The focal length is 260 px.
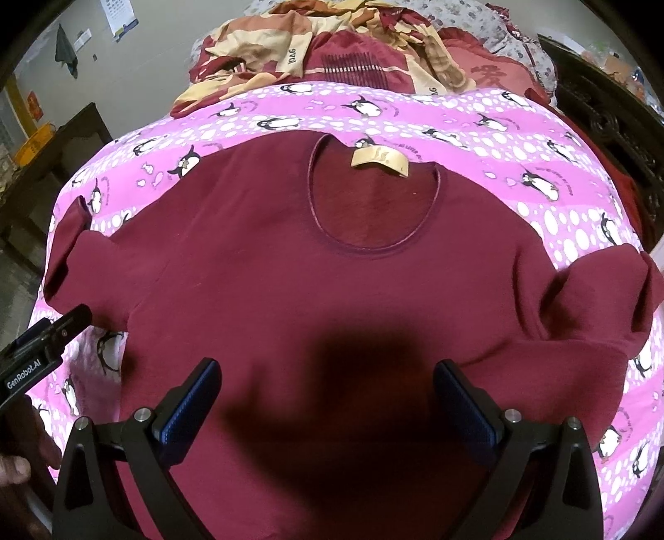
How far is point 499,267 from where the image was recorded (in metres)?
0.163

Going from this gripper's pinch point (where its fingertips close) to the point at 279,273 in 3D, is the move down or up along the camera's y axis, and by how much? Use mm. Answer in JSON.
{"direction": "up", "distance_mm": 45}

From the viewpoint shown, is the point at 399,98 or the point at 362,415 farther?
the point at 399,98

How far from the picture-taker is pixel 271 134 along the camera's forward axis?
190mm

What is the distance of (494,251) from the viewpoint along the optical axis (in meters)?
0.167

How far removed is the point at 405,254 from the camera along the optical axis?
16.9 cm

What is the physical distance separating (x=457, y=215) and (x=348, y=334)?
122mm

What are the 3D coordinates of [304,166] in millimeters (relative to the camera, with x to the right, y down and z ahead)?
(-19, -96, 190)

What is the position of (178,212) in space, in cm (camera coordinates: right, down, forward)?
(-14.4, -7.2, 20.9)

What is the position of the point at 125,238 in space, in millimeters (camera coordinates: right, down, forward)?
(-231, -55, 220)

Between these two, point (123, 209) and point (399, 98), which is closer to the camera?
point (123, 209)

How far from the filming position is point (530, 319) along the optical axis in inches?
5.62

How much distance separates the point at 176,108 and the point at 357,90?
31.1 centimetres

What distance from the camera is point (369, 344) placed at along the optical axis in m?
0.151

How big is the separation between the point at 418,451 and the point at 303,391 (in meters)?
0.079

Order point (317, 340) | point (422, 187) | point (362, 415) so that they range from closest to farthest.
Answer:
point (362, 415) → point (317, 340) → point (422, 187)

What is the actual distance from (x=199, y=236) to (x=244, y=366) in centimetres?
11.7

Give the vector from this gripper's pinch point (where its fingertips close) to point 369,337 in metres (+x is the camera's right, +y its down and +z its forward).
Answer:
(0.025, -0.005, 0.024)

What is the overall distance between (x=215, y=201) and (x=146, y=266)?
94 millimetres

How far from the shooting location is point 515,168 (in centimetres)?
20.7

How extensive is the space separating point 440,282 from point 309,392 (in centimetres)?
11.0

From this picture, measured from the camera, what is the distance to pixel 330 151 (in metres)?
0.194

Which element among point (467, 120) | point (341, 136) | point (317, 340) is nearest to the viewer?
point (317, 340)

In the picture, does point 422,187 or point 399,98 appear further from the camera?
point 399,98

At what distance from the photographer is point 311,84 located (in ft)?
1.054

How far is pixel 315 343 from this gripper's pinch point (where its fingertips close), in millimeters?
27

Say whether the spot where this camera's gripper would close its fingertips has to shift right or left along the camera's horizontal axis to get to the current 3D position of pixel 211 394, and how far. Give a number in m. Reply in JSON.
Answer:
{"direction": "left", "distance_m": 0.054}
